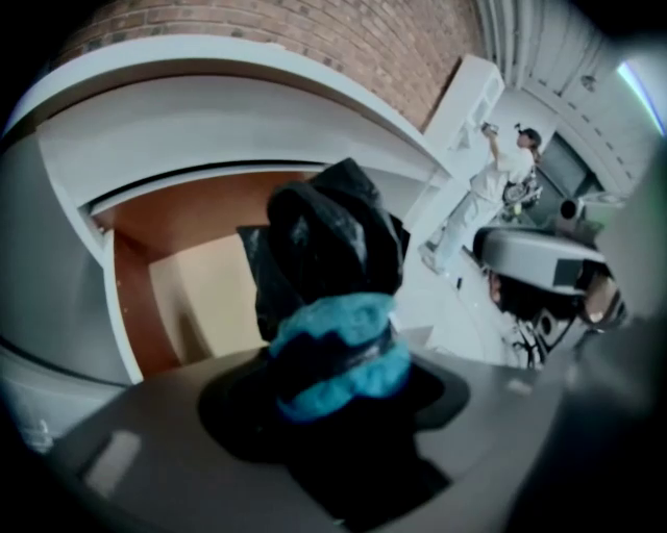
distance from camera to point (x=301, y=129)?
around 0.134m
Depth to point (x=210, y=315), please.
around 0.185m
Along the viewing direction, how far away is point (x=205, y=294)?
around 0.190m
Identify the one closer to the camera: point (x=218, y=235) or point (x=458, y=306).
point (x=218, y=235)
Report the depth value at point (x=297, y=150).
around 0.152m
